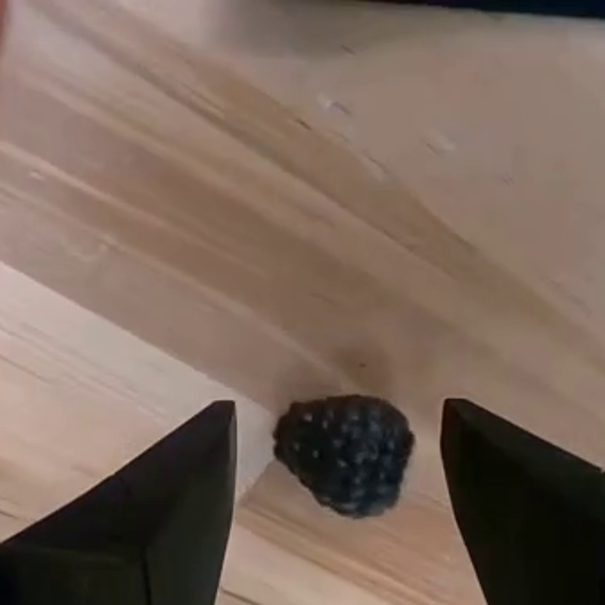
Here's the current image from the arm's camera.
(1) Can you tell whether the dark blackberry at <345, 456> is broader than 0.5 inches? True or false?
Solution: True
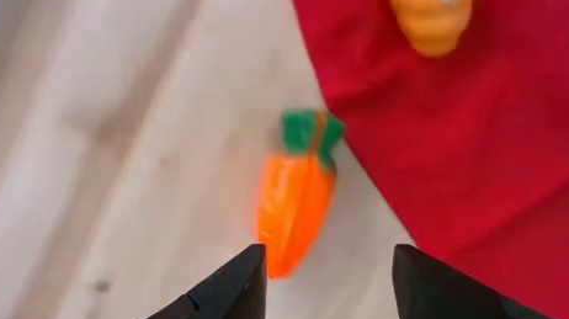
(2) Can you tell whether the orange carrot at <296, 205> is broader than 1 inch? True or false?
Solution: True
